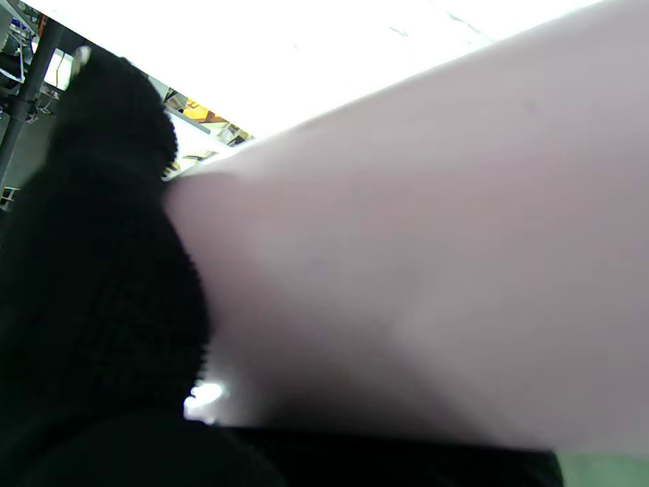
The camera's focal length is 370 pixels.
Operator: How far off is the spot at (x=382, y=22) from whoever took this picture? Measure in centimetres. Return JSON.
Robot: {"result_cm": 27.3}
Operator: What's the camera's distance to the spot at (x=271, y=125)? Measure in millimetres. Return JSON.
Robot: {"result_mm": 747}
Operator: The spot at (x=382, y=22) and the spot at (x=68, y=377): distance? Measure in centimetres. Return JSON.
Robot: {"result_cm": 29.5}
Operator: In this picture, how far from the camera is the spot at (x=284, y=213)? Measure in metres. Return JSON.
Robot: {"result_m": 0.062}
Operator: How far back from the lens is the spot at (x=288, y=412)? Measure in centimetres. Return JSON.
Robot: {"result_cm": 6.8}
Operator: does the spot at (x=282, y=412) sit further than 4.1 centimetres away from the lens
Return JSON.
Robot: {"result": true}
